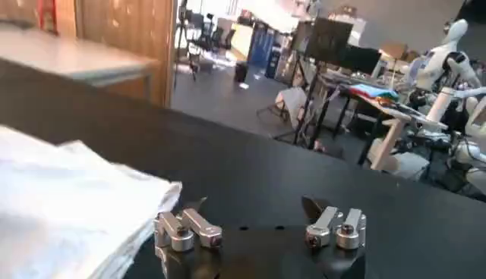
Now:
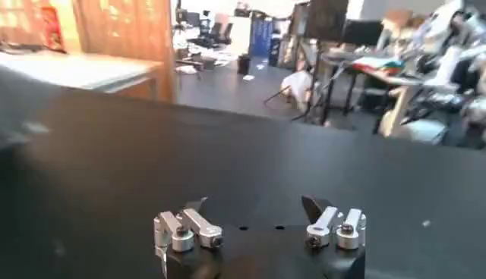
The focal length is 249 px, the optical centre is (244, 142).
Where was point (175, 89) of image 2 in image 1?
[168, 89]
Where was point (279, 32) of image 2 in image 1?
[279, 45]
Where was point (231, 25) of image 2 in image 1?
[233, 31]
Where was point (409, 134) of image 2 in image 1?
[395, 165]
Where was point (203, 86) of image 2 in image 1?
[198, 89]
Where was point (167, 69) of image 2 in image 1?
[163, 68]
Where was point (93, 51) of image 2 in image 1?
[87, 38]
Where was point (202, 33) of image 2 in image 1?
[203, 36]
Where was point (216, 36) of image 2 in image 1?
[217, 41]
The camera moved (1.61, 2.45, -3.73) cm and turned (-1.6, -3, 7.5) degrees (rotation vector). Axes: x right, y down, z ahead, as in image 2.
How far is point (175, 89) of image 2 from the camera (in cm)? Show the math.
Match in image 1: (168, 89)
Lens distortion: small
With the camera's turn undone = (168, 89) rotated by (1.6, 3, -7.5) degrees = (175, 92)
Shift in y = 92 - 89 = 3 px, too small to triangulate
Estimated depth ~ 122.1 cm
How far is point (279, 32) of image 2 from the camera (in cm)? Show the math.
Match in image 1: (279, 45)
Lens distortion: small
With the camera's turn undone = (279, 45) rotated by (1.6, 3, -7.5) degrees = (279, 31)
Shift in y = 31 - 32 = -1 px, too small to triangulate
Estimated depth ~ 557.0 cm
